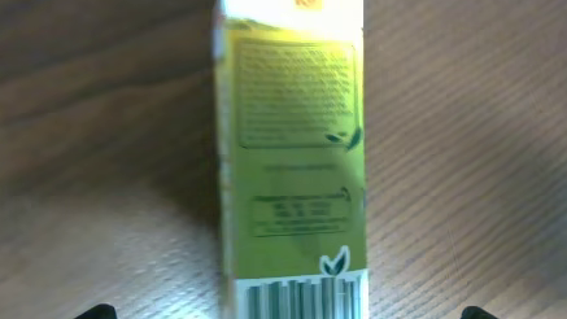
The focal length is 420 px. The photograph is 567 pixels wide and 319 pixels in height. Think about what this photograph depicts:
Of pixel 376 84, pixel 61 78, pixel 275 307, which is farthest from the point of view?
pixel 376 84

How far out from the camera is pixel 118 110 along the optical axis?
6.11 inches

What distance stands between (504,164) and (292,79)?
12.7cm

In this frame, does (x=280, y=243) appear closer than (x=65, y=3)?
Yes

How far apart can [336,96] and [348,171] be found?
0.02 metres

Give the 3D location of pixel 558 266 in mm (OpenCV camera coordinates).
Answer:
(130, 51, 195)

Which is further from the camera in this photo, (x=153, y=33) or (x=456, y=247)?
(x=456, y=247)

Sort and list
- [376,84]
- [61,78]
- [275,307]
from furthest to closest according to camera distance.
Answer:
1. [376,84]
2. [61,78]
3. [275,307]

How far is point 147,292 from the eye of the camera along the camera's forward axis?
0.509 ft

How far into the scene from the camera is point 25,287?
0.480 feet

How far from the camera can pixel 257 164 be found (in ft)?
0.36

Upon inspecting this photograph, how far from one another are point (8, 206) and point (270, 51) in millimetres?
109

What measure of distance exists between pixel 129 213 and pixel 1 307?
0.05 m

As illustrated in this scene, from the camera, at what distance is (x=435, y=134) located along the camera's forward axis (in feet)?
0.60

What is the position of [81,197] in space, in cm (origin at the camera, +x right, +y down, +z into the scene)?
(-7.3, 1.4, 15.1)

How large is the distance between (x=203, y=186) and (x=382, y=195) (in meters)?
0.07

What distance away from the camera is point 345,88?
4.55 inches

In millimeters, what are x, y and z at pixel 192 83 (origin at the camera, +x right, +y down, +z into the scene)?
(-34, -29, 161)

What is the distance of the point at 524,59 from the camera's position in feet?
0.64

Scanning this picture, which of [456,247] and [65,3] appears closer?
[65,3]

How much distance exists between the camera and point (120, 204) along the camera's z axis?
0.506 ft

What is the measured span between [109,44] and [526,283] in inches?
8.06

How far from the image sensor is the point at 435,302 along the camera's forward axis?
181 mm
